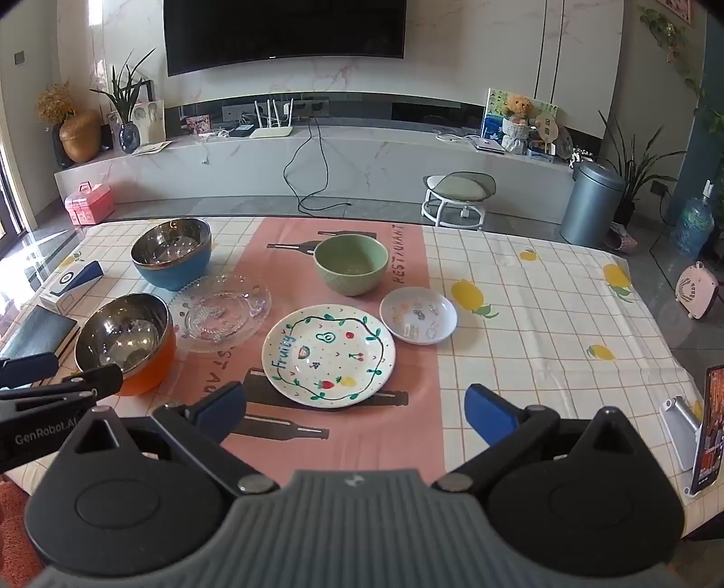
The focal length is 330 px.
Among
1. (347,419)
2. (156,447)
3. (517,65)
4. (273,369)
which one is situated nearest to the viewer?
(156,447)

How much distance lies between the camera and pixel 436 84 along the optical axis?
4.462 feet

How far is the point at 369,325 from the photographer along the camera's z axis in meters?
0.403

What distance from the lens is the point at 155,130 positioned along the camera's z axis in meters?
1.501

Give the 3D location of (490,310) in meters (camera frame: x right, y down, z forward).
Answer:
(0.184, 0.008, 0.442)

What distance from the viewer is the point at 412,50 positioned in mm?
1250

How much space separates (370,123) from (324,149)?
32.1 cm

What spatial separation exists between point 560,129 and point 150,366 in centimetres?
194.1

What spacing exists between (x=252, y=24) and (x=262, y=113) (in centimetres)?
49.1

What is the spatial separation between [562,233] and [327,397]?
1.574m

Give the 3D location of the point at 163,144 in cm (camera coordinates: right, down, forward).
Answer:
(-104.8, -87.4, 147.8)

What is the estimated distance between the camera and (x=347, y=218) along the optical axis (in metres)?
1.431

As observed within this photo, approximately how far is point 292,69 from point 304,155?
1.610 feet

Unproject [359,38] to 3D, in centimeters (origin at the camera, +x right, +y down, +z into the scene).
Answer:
(1.6, -118.3, 116.1)

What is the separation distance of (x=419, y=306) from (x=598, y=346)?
10.78 inches

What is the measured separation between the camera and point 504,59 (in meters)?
1.206

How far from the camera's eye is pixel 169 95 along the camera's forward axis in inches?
56.28

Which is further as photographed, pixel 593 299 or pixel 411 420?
pixel 593 299

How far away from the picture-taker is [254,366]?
0.366 metres

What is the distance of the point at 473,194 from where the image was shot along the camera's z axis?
4.020 ft

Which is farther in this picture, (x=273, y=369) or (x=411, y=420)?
(x=273, y=369)

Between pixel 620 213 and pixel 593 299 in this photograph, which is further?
pixel 620 213

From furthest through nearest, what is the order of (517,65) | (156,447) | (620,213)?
(620,213), (517,65), (156,447)
